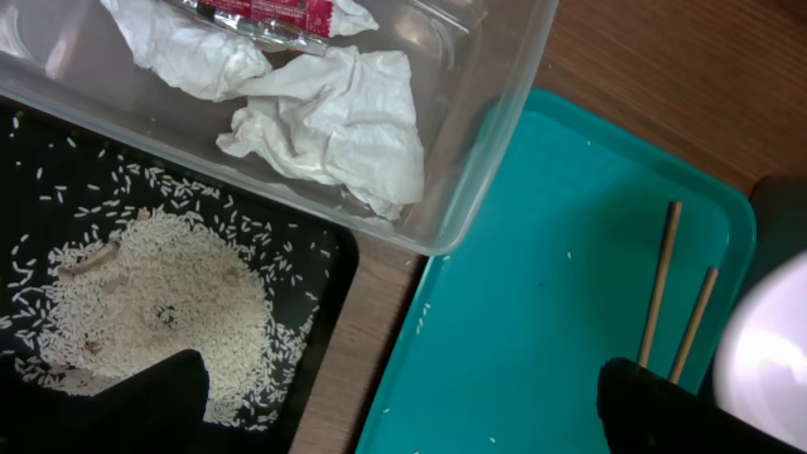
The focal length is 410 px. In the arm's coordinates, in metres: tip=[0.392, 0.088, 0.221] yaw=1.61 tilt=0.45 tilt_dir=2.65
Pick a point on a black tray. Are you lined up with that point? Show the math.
Black tray: at (34, 144)
Spot straight below the gripper: (332, 251)
Gap right in the picture ≈ -0.191 m
Gap up in the picture ≈ 0.073 m
Picture right, in the arm's axes = (cos(yaw), sin(yaw)) = (cos(1.61), sin(1.61)) = (-0.039, 0.999)
Picture up, in the arm's axes = (-sin(yaw), cos(yaw)) = (-0.999, -0.039)
Move = gap right × picture right + gap up × picture up = -0.191 × (-0.039, 0.999) + 0.073 × (-0.999, -0.039) = (-0.065, -0.194) m
New position = tip + move = (0.392, 0.088) + (-0.065, -0.194) = (0.327, -0.106) m
Distance to move = √((-0.065)² + (-0.194)²) = 0.205 m
Lined up (within 0.02 m)? 0.205 ≥ 0.02, so no
